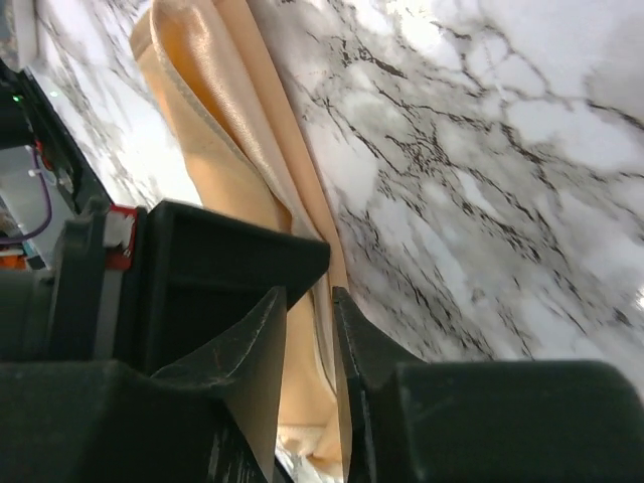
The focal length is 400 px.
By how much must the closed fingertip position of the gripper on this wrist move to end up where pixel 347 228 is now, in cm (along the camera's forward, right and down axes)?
(2.7, 1.6, -2.6)

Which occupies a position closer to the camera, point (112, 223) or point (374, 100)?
point (112, 223)

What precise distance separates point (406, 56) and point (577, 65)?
0.163 ft

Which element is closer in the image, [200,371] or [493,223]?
[200,371]

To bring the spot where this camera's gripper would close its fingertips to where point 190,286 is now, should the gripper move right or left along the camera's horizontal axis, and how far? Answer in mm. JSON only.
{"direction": "left", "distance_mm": 38}

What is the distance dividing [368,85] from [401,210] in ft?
0.157

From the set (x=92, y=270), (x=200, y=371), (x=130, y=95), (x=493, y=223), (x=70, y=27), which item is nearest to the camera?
(x=200, y=371)

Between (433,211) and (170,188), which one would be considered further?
(170,188)

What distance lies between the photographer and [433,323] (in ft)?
0.539

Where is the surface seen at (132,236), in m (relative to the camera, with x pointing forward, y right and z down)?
(0.118, -0.058, -0.002)

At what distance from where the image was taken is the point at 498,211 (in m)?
0.127

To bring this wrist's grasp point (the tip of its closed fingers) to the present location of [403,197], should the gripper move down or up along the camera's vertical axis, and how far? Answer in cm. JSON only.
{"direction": "up", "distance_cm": 3.7}

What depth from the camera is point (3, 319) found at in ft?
0.333

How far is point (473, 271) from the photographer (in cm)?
14.2

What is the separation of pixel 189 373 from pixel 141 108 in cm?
24.6

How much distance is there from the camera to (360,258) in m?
0.178

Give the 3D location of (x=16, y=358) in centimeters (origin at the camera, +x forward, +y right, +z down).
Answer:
(9.9, -7.9, 2.9)

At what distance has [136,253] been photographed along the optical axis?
0.120 meters

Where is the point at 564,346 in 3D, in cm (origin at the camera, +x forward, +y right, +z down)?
(12.9, 7.9, 3.4)

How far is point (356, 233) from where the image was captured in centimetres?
17.4

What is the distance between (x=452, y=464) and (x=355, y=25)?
14.0 cm

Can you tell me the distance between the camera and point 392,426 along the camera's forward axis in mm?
34

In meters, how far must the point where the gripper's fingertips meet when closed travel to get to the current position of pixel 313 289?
0.038

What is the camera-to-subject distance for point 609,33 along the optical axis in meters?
0.092

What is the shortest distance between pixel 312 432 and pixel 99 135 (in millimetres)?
297

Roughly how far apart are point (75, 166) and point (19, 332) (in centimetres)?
36.7

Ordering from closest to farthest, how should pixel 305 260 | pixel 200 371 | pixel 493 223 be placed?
1. pixel 200 371
2. pixel 493 223
3. pixel 305 260
